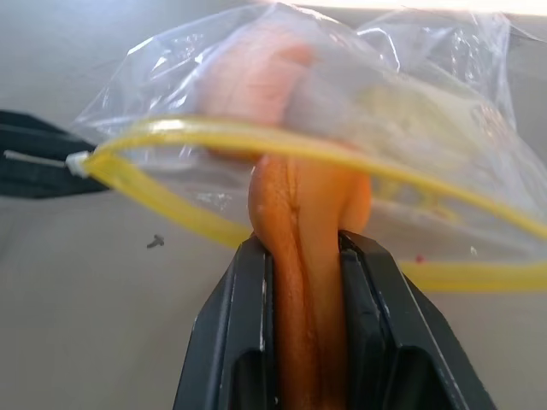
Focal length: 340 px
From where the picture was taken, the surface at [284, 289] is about 6.8 cm away.
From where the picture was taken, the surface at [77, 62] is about 28.6 cm away.
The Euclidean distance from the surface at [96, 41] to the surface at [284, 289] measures 32.4 cm.
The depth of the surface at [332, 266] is 7.2 cm.
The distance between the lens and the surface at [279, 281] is 6.9 cm.
